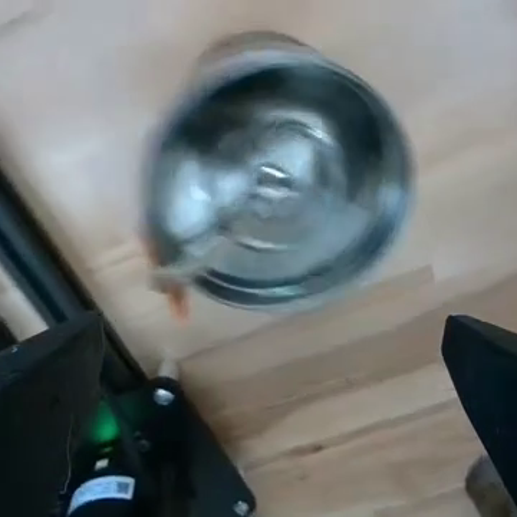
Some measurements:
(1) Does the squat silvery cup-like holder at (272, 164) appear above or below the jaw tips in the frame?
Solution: Above
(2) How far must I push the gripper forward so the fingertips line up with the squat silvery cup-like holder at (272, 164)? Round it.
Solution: Approximately 0.03 m
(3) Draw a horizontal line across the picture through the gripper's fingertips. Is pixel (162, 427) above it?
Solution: No
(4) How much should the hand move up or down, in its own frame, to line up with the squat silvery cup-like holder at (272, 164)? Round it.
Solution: Up by 0.04 m
